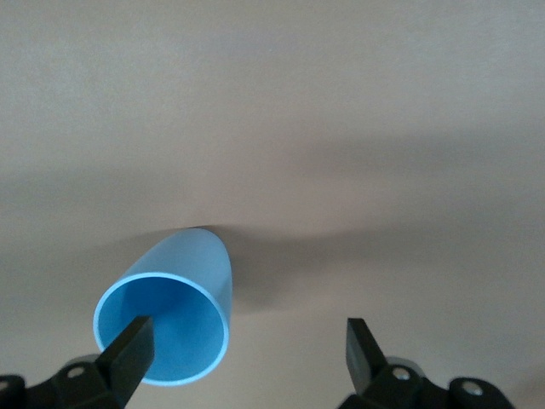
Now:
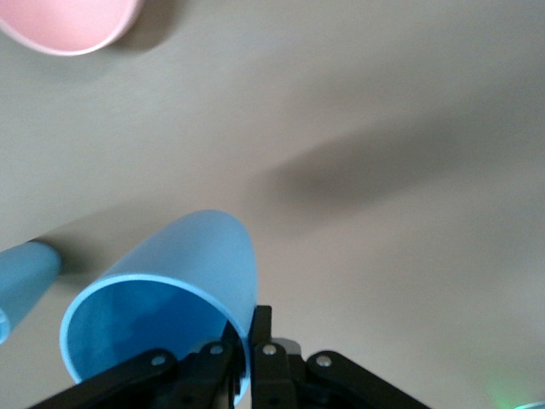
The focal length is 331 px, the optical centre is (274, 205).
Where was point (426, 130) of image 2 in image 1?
[99, 269]
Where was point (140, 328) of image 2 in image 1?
moved
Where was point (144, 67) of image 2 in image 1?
out of view
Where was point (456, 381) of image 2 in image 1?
out of view
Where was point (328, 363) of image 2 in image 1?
on the gripper
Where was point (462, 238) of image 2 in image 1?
[141, 389]
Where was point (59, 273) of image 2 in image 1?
out of view
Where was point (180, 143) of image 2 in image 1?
out of view
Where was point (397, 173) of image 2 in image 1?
[66, 303]
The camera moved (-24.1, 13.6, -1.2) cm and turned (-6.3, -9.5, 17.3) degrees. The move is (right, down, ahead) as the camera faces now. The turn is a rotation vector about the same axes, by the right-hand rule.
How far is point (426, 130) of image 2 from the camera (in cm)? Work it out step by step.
Same point in image 1: (99, 269)
Lens distortion: small
Corrected for the turn = (99, 269) rotated by (6.3, 9.5, -17.3) degrees = (185, 266)
Parallax in x = 185 − 426 = -241 px
Pixels from centre = 185 − 274 = -89 px
Depth = (focal length × move right − pixels from centre × move ahead) / parallax = (331 × (-24.1) − (-89) × (-1.2)) / (-241) = (-7977.1 − 106.8) / (-241) = -8083.9 / (-241) = 33.5 cm
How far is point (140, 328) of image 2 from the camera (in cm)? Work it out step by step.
Same point in image 1: it moved, so can't triangulate
Depth by eye ≈ 17.8 cm
